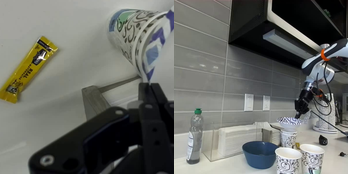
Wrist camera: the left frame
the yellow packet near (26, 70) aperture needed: 2.7 centimetres
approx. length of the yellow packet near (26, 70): 10.9 centimetres
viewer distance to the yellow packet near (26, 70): 30.8 centimetres
